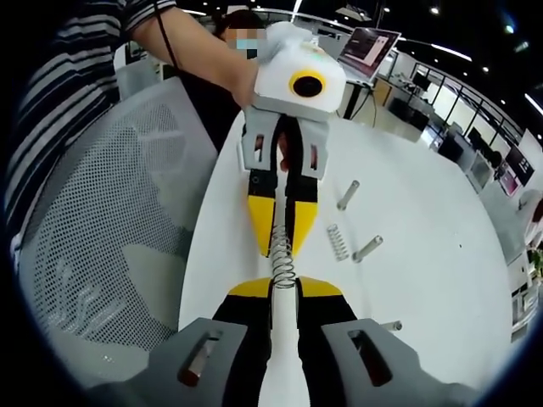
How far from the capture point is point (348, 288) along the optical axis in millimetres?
200

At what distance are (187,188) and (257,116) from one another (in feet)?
0.572

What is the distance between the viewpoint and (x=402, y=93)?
3258 millimetres

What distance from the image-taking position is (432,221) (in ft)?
1.006

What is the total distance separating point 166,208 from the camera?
209 mm

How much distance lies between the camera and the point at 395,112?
3631 millimetres

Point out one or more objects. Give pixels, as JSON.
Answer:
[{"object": "spring", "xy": [282, 254]}]

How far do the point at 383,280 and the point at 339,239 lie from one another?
9.3 cm

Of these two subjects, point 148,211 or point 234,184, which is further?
point 234,184

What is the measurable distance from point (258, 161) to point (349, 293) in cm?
19.2

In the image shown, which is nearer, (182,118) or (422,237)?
(182,118)

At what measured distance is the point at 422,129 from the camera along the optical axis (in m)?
3.368

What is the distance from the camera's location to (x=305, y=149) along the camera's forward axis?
0.152m

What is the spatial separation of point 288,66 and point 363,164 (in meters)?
0.348

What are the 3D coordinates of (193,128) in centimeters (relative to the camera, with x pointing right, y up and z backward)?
(-14.5, 12.2, -26.5)

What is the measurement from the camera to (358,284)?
20.4 cm

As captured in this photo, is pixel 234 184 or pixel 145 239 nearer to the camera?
pixel 145 239

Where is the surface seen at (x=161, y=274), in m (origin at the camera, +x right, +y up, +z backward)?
(-0.152, -0.096, -0.182)
